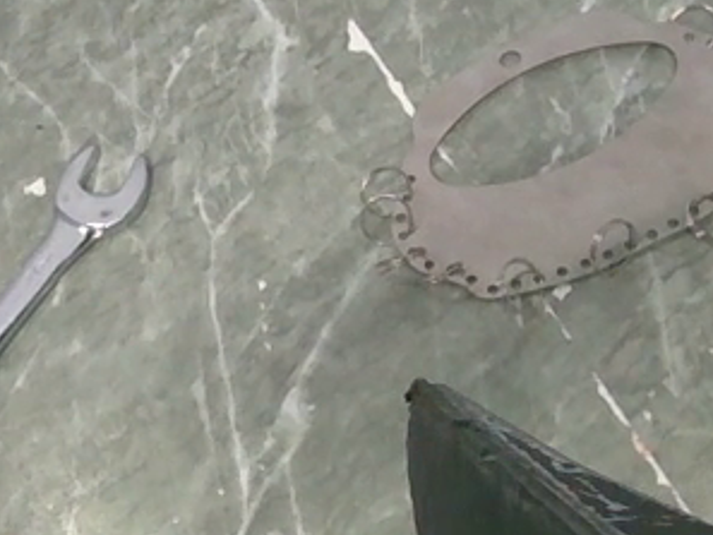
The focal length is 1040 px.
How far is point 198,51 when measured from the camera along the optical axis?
53.5 cm

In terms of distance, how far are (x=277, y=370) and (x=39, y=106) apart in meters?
0.205

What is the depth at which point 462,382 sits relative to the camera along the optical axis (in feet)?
1.448

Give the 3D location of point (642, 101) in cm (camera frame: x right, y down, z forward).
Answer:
(12.1, -7.2, 48.4)

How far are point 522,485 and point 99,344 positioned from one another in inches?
15.35

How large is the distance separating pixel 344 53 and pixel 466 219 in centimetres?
11.1

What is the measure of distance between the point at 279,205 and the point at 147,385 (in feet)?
0.343

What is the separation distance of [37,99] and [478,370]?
274mm

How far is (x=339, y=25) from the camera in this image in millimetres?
527

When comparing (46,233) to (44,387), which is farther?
(46,233)

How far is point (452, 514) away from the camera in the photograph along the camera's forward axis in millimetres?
131

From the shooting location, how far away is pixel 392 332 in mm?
455

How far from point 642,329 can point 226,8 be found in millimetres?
262

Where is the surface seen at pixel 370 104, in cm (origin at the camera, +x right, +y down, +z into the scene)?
(0.5, -7.8, 50.5)

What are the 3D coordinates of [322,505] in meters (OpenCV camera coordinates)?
(-0.015, 0.097, 0.428)

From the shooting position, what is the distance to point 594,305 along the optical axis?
1.469ft

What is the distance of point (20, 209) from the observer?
0.511 metres

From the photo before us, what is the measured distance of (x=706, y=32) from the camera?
0.494 metres

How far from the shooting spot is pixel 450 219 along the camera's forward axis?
47.4 centimetres
